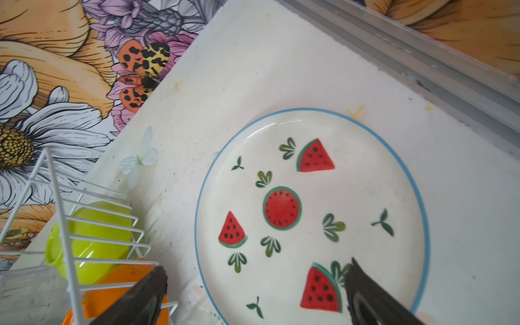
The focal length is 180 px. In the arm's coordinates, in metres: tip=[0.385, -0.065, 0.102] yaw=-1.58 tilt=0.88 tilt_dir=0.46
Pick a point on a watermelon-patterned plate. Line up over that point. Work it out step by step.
Watermelon-patterned plate: at (309, 214)
Where the gripper would land: (296, 256)
Error right in the image ~ 0.015 m
Error up in the image ~ 0.034 m
Image right, in the arm's axes = (cos(yaw), sin(yaw)) = (cos(-1.58), sin(-1.58)) = (-0.009, -1.000)
Image up, in the arm's axes = (-sin(yaw), cos(yaw)) = (1.000, -0.009)
Move = error right * image right + error up * image up = 0.015 * (-0.009, -1.000) + 0.034 * (1.000, -0.009) = (0.034, -0.015) m
New position = tip + move = (0.385, -0.065) + (0.034, -0.015) = (0.419, -0.080) m
Length of the move = sqrt(0.034**2 + (-0.015)**2) = 0.037 m
Lined up before moving (within 0.02 m)? 0.037 >= 0.02, so no
